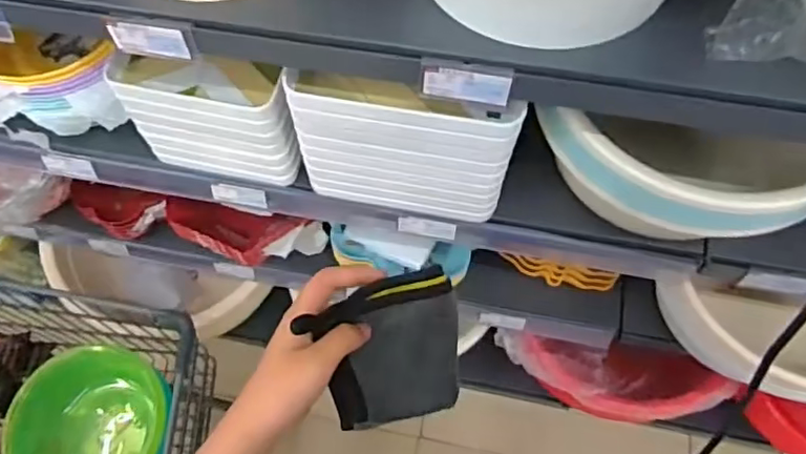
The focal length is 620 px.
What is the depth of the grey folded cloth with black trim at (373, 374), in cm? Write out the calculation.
Endpoints: (291, 331), (452, 286)
Actual size ≈ 11.5 cm
Size in the image = √((452 - 291)² + (331 - 286)²) = 167 px
Depth = focal length × actual size / size in the image = 620 × 11.5 / 167 = 42.7 cm
